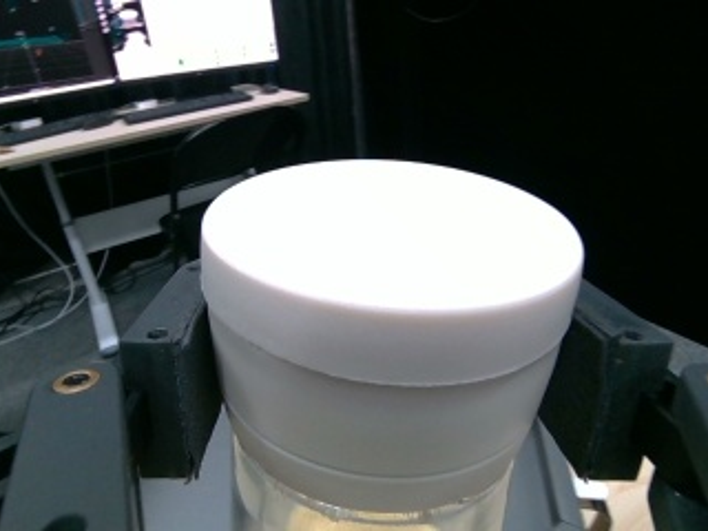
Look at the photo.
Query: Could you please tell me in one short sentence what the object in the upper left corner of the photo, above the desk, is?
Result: It is a lit computer screen.
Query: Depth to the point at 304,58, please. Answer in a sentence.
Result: In camera coordinates, the point at 304,58 has a depth of 2.33 m.
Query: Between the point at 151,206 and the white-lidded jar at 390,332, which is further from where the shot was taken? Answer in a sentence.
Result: Looking at the white-lidded jar at 390,332 and the point at 151,206, the one further back is the point at 151,206.
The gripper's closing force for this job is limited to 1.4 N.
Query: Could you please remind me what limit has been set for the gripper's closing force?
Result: The gripper's closing force is limited to 1.4 N.
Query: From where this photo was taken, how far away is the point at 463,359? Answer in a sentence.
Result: The distance from the camera to the point at 463,359 is 0.05 m.
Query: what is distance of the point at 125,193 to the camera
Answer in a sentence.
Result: The camera sees the point at 125,193 at a depth of 1.94 m.
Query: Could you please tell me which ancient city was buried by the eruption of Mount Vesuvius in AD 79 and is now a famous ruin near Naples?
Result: Pompeii
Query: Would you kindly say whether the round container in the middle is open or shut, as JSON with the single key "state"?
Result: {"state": "shut"}
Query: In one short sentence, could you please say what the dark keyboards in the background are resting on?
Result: The keyboards are on the light-coloured desk.
